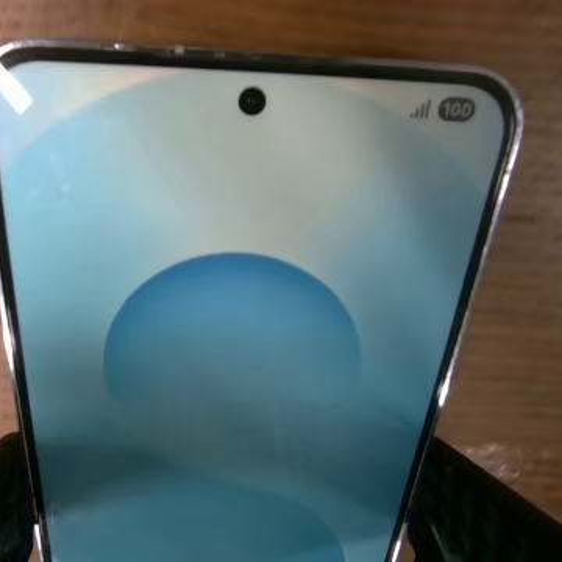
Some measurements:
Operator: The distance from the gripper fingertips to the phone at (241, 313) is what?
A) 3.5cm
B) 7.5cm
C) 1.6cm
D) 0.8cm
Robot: A) 3.5cm
